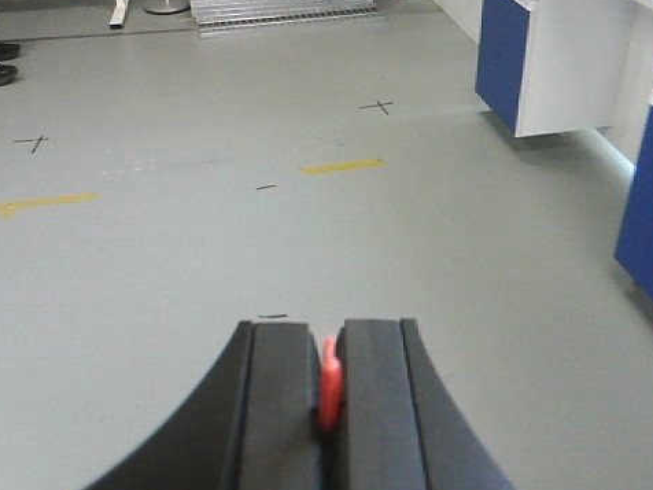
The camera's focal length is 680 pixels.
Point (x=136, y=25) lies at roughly 3445 millimeters from the camera.
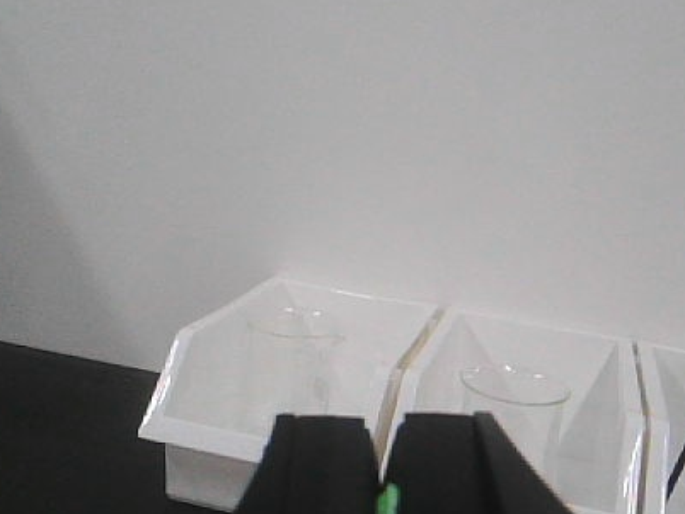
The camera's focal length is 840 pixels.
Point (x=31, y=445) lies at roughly 644 millimeters from the camera.
